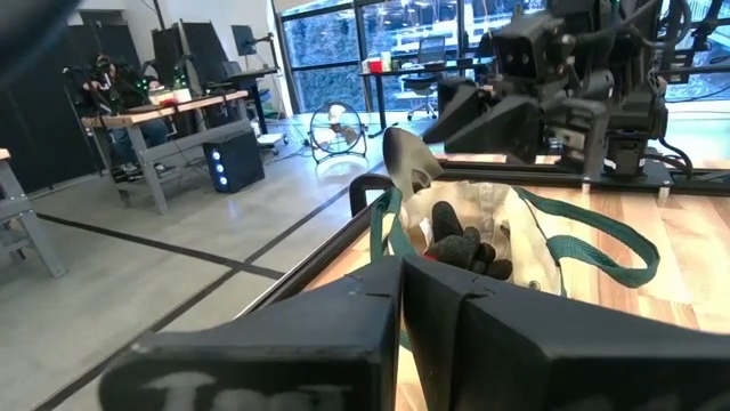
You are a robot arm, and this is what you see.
The nearer to the camera, of the spot at pixel (x=86, y=136) and the spot at pixel (x=89, y=90), is the spot at pixel (x=89, y=90).
The nearer to the camera, of the spot at pixel (x=208, y=40) and the spot at pixel (x=244, y=21), is the spot at pixel (x=208, y=40).
The nearer to the camera, of the spot at pixel (x=266, y=227) and the spot at pixel (x=252, y=133), is the spot at pixel (x=266, y=227).
The spot at pixel (x=244, y=21) and the spot at pixel (x=89, y=90) sit about 2.44 m from each other.
Along the camera's viewing axis, the spot at pixel (x=90, y=87) is 3.24 m out.
distance from the spot at pixel (x=252, y=133) to the spot at pixel (x=266, y=227) is roughly 1.46 m
